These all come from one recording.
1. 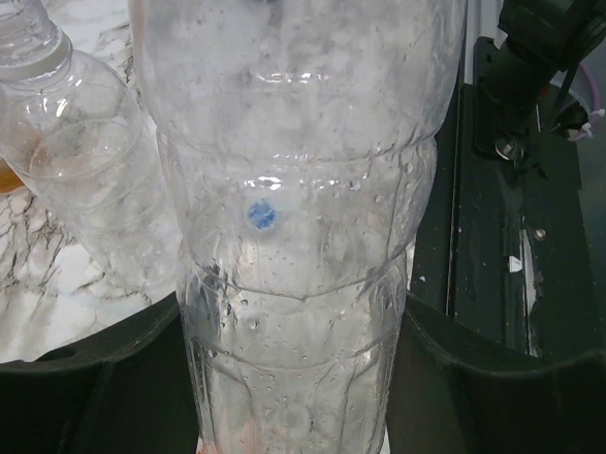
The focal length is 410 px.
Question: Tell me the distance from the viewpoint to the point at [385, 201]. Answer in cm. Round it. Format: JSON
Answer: {"answer_cm": 7}

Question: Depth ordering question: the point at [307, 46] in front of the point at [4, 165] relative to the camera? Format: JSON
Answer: {"answer": true}

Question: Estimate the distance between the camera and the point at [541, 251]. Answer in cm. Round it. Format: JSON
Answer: {"answer_cm": 36}

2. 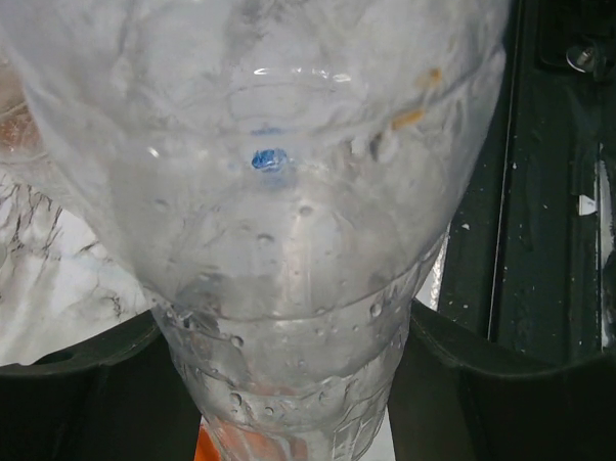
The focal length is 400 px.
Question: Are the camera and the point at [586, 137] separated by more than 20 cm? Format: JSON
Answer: {"answer": true}

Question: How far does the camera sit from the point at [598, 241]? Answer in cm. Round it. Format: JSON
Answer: {"answer_cm": 27}

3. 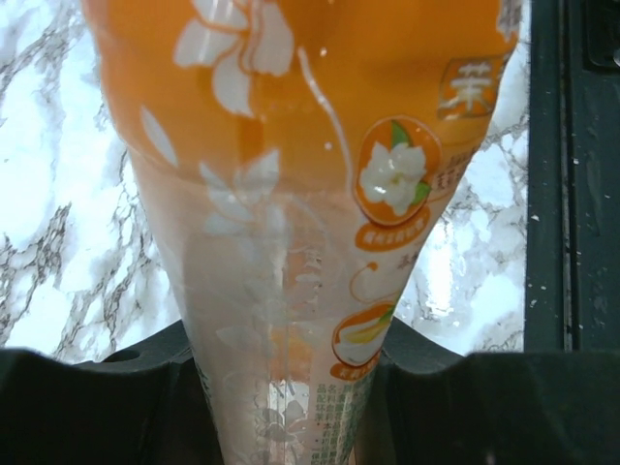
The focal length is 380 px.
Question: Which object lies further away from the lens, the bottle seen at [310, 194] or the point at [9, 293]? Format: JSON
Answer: {"answer": "point at [9, 293]"}

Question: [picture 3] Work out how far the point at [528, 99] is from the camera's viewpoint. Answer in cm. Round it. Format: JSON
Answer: {"answer_cm": 34}

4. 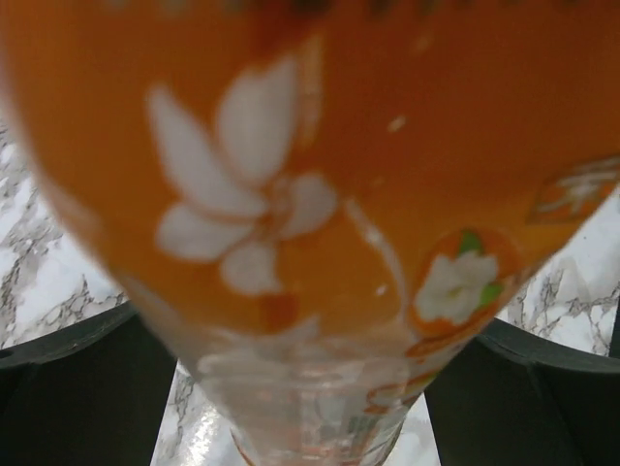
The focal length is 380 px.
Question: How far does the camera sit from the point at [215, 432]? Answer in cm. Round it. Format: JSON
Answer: {"answer_cm": 27}

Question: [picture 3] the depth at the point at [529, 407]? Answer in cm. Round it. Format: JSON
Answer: {"answer_cm": 3}

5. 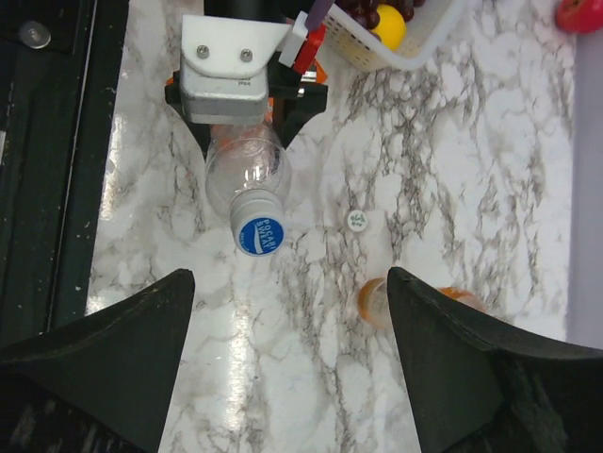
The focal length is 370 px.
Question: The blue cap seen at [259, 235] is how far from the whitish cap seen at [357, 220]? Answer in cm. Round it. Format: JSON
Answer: {"answer_cm": 31}

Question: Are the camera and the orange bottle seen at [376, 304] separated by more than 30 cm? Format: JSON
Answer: {"answer": true}

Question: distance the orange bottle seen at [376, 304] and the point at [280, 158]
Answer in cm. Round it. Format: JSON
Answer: {"answer_cm": 27}

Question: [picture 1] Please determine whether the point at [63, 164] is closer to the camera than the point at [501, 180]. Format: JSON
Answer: {"answer": true}

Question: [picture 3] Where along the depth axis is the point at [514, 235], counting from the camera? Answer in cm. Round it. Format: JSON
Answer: {"answer_cm": 30}

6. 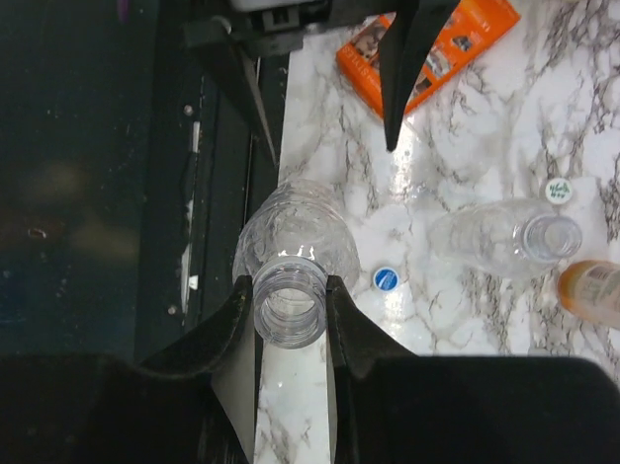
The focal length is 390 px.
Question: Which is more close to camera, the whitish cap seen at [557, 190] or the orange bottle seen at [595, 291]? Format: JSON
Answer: {"answer": "orange bottle"}

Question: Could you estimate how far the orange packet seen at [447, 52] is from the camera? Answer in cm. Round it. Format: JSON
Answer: {"answer_cm": 42}

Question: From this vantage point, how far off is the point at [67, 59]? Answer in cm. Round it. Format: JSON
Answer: {"answer_cm": 48}

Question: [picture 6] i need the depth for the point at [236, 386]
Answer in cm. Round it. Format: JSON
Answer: {"answer_cm": 9}

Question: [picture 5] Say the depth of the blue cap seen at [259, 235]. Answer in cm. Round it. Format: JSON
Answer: {"answer_cm": 19}

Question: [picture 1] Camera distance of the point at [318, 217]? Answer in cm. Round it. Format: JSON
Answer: {"answer_cm": 7}

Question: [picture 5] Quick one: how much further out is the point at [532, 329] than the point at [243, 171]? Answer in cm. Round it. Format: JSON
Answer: {"answer_cm": 37}

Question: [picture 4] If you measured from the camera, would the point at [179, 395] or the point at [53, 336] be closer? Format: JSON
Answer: {"answer": "point at [53, 336]"}

